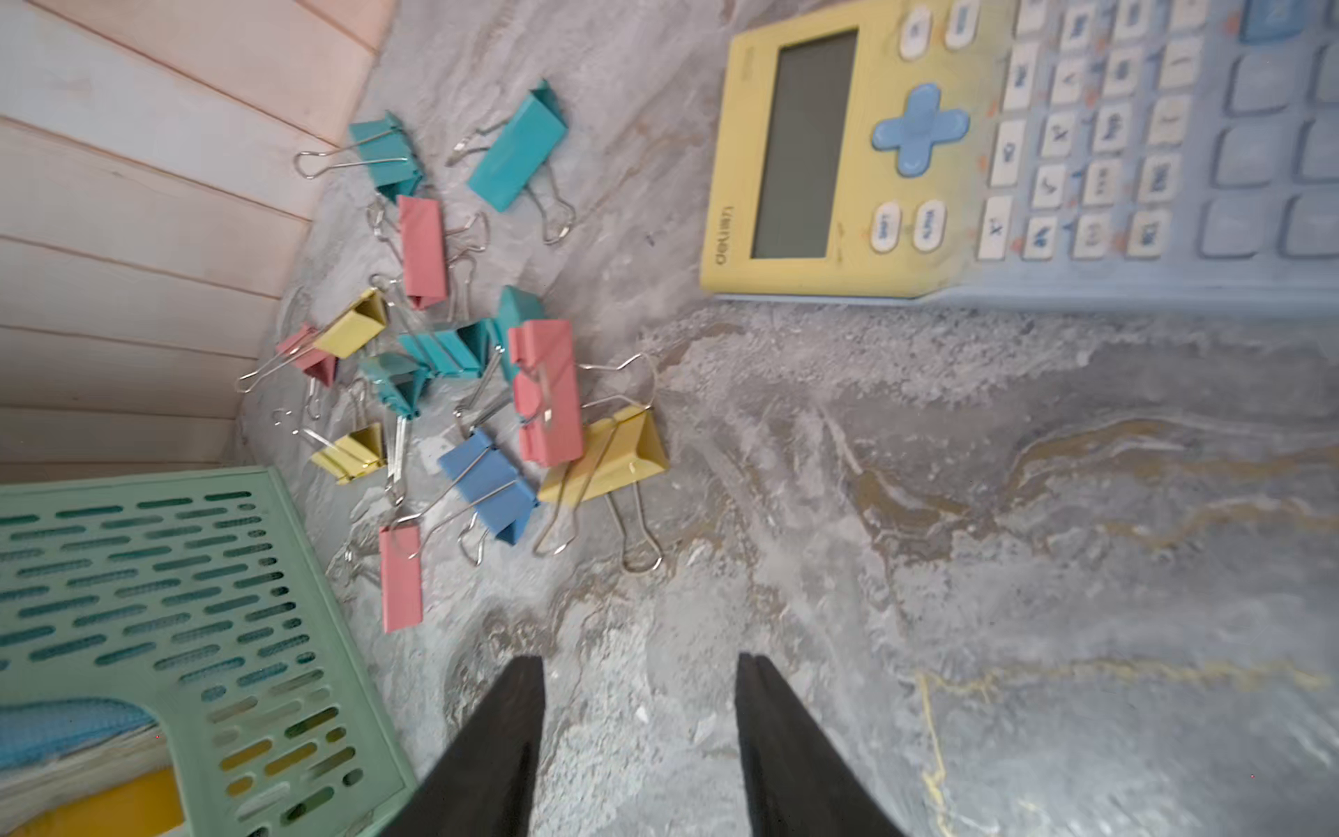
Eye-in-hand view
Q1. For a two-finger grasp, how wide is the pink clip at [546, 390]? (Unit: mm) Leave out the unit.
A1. 26

